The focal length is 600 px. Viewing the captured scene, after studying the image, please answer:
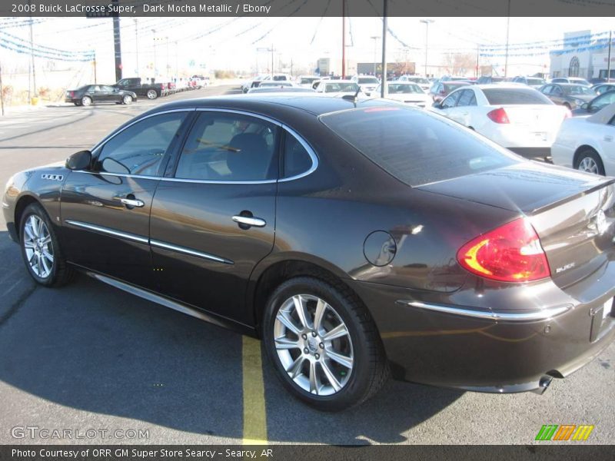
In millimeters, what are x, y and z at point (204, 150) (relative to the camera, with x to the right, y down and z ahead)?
(-673, -522, 3932)

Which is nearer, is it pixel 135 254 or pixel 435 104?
pixel 135 254

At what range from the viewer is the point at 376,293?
9.44 feet

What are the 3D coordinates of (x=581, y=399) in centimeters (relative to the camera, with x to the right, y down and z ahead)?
(154, 95, 337)

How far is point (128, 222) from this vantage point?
163 inches

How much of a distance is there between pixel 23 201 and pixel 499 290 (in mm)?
4321

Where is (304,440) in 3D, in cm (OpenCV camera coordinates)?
(-2, 106, 303)

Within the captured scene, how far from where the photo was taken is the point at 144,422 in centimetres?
317

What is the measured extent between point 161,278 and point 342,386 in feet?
5.04

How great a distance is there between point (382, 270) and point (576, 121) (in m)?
7.37

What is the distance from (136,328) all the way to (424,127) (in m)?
2.50

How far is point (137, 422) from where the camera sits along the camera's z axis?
318 cm

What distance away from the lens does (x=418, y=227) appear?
2.81m

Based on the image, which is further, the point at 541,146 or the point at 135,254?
the point at 541,146

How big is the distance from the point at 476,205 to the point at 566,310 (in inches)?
24.5

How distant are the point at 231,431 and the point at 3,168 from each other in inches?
438

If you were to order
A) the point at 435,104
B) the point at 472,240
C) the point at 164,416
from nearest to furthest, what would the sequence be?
the point at 472,240 → the point at 164,416 → the point at 435,104

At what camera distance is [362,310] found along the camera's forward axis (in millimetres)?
2994

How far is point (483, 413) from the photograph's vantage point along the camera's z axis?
10.7 ft

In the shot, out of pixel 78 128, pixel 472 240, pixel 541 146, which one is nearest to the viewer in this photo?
pixel 472 240

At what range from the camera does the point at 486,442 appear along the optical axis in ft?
9.75

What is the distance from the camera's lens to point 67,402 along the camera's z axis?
338 centimetres
